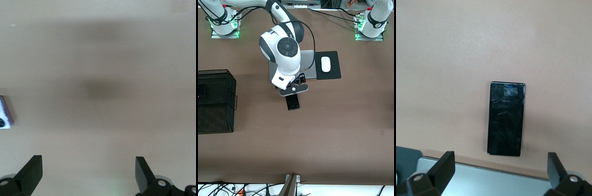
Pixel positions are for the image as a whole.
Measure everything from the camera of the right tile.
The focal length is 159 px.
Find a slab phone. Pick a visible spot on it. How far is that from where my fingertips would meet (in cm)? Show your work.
Where the fingertips would meet: at (502, 156), depth ≈ 16.4 cm
Slab phone: at (506, 118), depth ≈ 32.8 cm
Ahead = object depth - fingertip depth = 32.8 - 16.4 = 16.4 cm
Right of the fingertips ≈ -0.3 cm
Down from the fingertips ≈ -1.8 cm
Distance = √(ahead² + right² + down²) = √(16.4² + (-0.3)² + (-1.8)²) = 16.5 cm
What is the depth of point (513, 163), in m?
0.352
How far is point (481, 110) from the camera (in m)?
0.336
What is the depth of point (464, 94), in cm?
33.1
